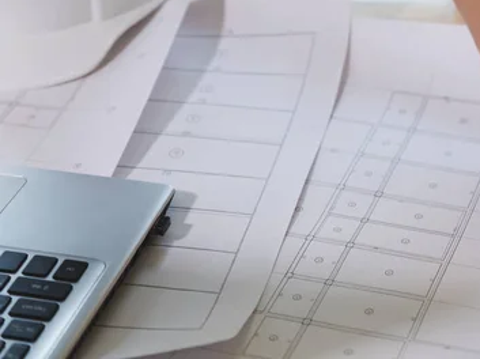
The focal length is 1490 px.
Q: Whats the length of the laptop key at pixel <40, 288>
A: 31 mm
